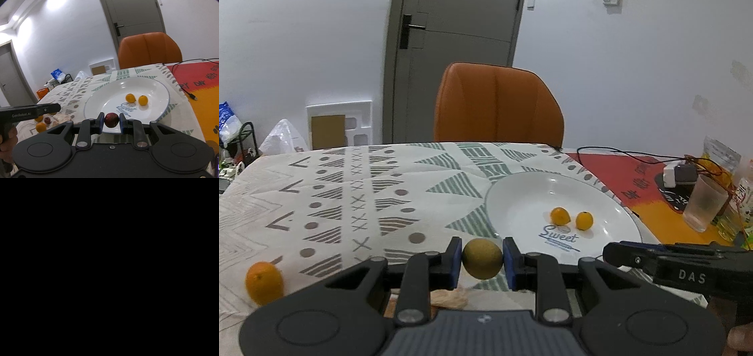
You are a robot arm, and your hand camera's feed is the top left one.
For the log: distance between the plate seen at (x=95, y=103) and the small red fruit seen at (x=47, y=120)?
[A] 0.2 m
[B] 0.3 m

A

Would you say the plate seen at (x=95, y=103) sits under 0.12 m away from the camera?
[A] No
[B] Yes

A

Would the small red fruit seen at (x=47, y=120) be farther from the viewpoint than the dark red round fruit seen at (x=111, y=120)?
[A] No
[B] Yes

B

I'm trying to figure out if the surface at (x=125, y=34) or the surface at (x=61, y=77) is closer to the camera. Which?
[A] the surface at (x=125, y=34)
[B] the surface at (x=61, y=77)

A

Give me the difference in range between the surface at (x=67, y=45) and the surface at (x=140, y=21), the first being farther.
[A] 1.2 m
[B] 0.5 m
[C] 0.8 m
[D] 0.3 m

D

